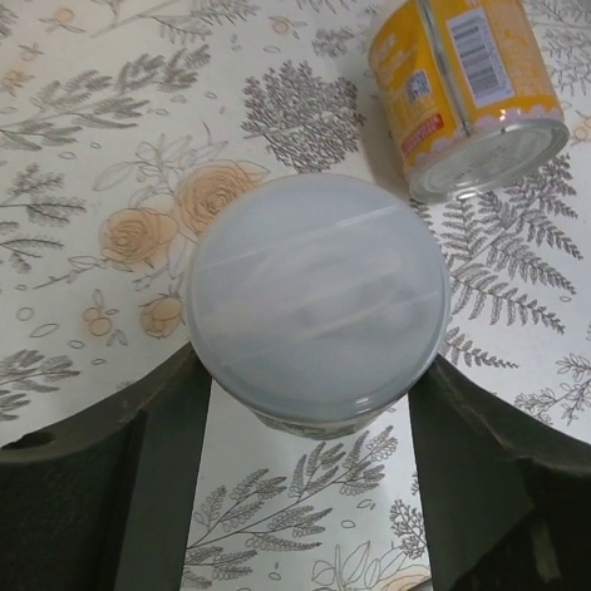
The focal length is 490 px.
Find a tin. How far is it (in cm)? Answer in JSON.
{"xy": [468, 95], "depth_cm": 17.5}
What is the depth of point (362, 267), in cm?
12.4
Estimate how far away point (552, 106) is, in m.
0.176
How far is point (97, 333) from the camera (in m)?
0.206
